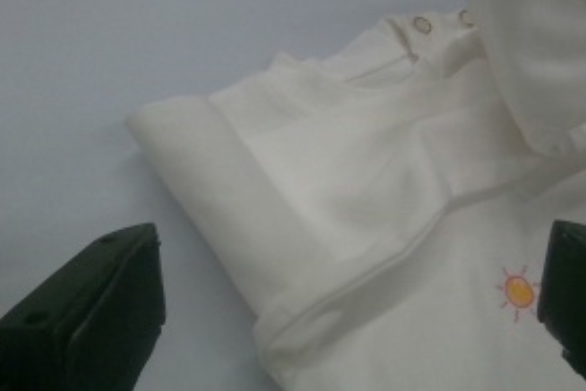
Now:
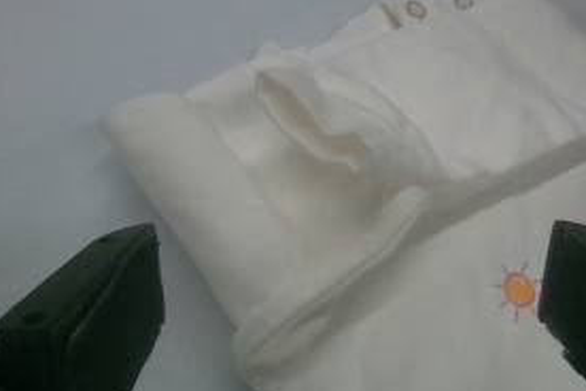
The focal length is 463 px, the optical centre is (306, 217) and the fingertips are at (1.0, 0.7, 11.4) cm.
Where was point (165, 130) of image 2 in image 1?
[190, 130]
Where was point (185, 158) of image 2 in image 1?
[210, 156]
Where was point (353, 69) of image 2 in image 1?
[362, 78]
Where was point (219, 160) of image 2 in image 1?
[241, 159]
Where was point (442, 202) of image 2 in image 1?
[448, 207]
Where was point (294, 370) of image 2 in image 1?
[309, 359]
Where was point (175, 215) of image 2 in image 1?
[198, 209]
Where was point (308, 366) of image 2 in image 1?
[322, 356]
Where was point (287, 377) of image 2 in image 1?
[303, 365]
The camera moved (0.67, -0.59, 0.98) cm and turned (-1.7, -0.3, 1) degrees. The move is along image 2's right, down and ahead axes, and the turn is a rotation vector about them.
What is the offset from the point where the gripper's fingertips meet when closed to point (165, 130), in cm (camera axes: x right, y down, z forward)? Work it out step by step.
In image 1: (190, 130)
Lens distortion: small
With the camera's turn undone = (190, 130) rotated by (1.7, 0.3, -1) degrees = (190, 118)
Parallax in x = 190 − 165 = 25 px
Pixels from centre = 190 − 306 = -116 px
Depth = (focal length × move right − pixels from centre × move ahead) / parallax = (463 × 0.67 − (-116) × 0.98) / 25 = (310.21 − (-113.68)) / 25 = 423.89 / 25 = 17.0 cm
Right of the camera = (x − centre x) × depth / focal length = (165 − 306) × 17.0 / 463 = -5.2 cm
Down from the camera = (y − centre y) × depth / focal length = (130 − 217) × 17.0 / 463 = -3.2 cm
Offset = (right, down, depth) − fingertips = (-5.2, -3.2, 17.0) − (1.0, 0.7, 11.4) = (-6.2, -3.9, 5.6) cm
Would closing now pinch that exact spot? no
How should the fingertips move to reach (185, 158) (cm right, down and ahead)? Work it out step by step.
In image 1: (210, 156)
Lens distortion: small
With the camera's turn undone = (210, 156) rotated by (1.7, 0.3, -1) degrees = (211, 144)
Parallax in x = 211 − 185 = 26 px
Pixels from centre = 211 − 306 = -95 px
Depth = (focal length × move right − pixels from centre × move ahead) / parallax = (463 × 0.67 − (-95) × 0.98) / 26 = (310.21 − (-93.1)) / 26 = 403.31 / 26 = 15.5 cm
Right of the camera = (x − centre x) × depth / focal length = (185 − 306) × 15.5 / 463 = -4.1 cm
Down from the camera = (y − centre y) × depth / focal length = (158 − 217) × 15.5 / 463 = -2.0 cm
Offset = (right, down, depth) − fingertips = (-4.1, -2.0, 15.5) − (1.0, 0.7, 11.4) = (-5.1, -2.7, 4.1) cm
Would closing now pinch that exact spot? no
